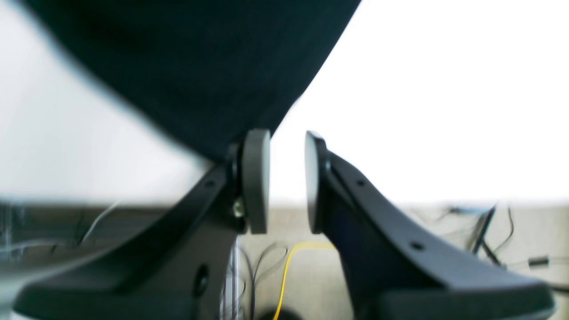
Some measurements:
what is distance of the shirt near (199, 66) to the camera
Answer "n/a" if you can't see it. 20.8 centimeters
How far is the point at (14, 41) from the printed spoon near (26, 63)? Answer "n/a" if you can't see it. n/a
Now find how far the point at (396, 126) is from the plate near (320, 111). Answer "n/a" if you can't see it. n/a
